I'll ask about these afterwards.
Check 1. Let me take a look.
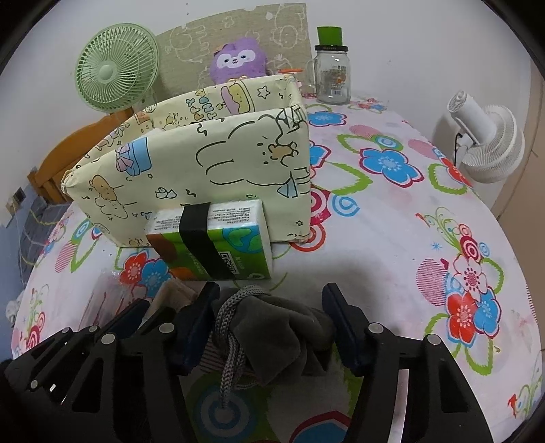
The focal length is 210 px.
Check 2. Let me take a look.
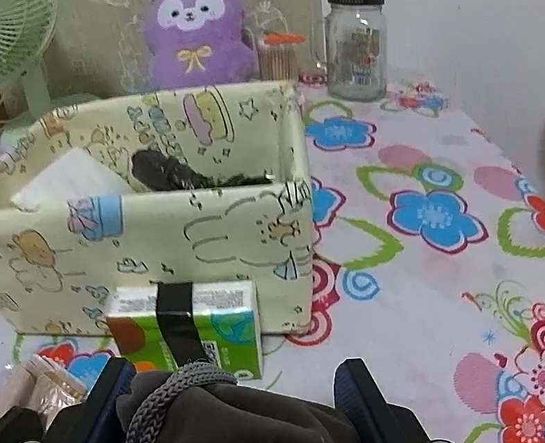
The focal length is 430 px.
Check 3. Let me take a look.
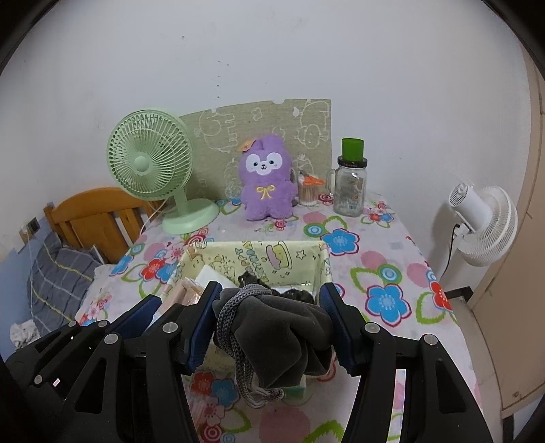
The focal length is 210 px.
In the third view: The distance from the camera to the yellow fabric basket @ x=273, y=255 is 11.3 in.
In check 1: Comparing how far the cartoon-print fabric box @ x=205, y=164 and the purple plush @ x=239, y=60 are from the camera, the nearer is the cartoon-print fabric box.
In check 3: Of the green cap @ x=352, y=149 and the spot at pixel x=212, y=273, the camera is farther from the green cap @ x=352, y=149.
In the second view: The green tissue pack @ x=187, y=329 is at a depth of 7.5 in.
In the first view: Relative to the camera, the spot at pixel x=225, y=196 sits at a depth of 4.7 in.
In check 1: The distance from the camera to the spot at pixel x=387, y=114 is 12.9 in.
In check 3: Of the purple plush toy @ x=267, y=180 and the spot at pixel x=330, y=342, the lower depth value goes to the spot at pixel x=330, y=342.
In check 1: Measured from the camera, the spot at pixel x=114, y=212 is 5.1 in away.
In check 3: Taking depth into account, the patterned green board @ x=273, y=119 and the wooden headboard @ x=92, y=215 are 33.4 in apart.
